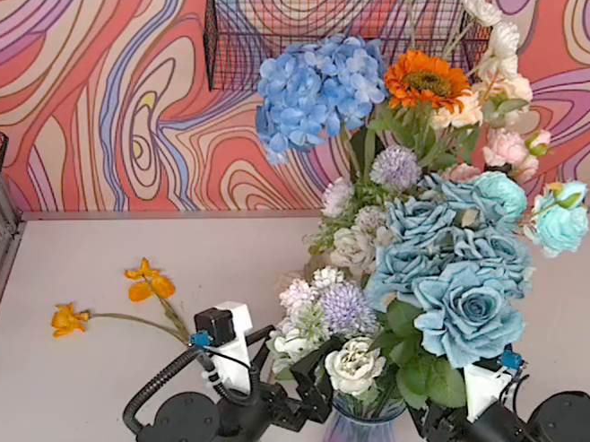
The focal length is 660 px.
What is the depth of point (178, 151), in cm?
117.8
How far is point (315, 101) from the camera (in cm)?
71.9
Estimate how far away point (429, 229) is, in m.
0.61
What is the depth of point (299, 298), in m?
0.71
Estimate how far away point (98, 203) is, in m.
1.26
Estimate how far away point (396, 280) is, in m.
0.61
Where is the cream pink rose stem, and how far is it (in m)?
(507, 98), 0.850 m
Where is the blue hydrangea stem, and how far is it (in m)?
(304, 97), 0.726 m
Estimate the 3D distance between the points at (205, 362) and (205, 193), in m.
0.68
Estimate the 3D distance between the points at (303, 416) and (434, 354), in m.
0.17
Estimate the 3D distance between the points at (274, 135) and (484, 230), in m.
0.28
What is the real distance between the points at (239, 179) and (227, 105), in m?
0.16
